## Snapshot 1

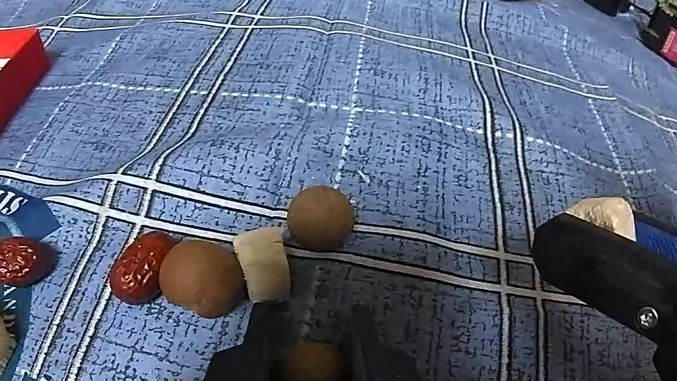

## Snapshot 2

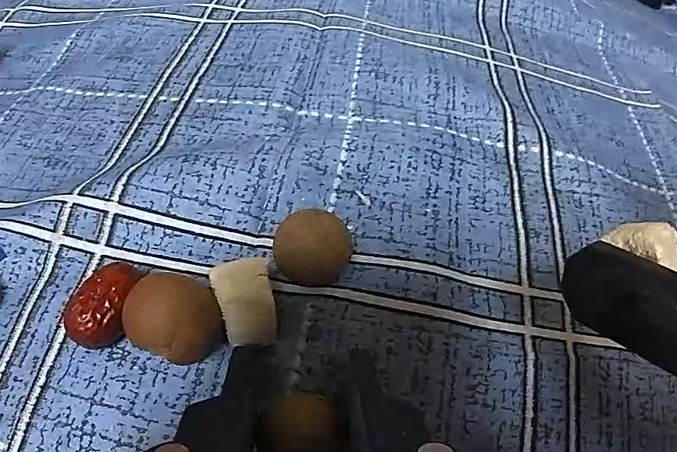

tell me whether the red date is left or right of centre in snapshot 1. Left
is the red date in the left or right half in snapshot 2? Left
